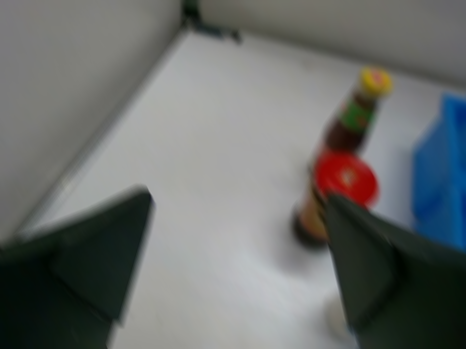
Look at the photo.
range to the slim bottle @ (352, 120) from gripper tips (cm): 24.9
